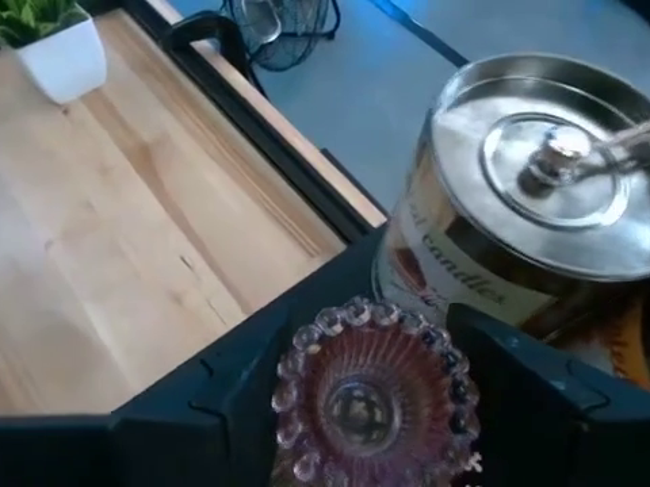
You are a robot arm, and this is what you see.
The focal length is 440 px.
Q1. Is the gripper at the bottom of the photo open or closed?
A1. The gripper is open, with its dark jaws apart on either side of the glass object.

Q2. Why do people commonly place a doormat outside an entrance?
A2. People commonly place a doormat there so that dirt and moisture may be wiped from shoes before entering.

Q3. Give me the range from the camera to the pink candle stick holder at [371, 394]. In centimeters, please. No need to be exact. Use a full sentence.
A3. By my estimate, the pink candle stick holder at [371, 394] is 9 centimetres from the camera.

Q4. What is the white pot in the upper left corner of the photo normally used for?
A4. It is normally used for holding a plant.

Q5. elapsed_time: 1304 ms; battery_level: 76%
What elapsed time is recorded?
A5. 1304 ms

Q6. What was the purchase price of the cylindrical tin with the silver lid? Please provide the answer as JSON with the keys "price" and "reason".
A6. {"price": null, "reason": "The price cannot be determined from the photo."}

